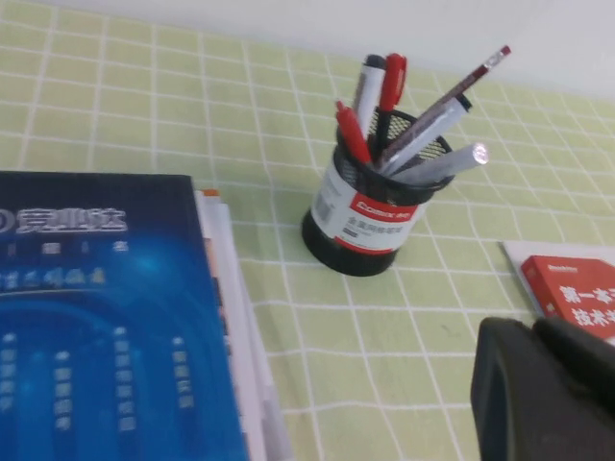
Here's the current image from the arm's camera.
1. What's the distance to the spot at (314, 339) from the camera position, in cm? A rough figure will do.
Around 40 centimeters
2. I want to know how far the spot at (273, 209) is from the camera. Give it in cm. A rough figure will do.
Around 48 centimeters
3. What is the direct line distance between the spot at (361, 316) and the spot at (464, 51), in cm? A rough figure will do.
Around 44 centimeters
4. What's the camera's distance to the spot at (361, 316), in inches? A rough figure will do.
Around 17 inches
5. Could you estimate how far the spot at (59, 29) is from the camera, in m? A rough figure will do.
Around 0.57 meters
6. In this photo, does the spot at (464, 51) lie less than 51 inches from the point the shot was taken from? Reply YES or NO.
YES
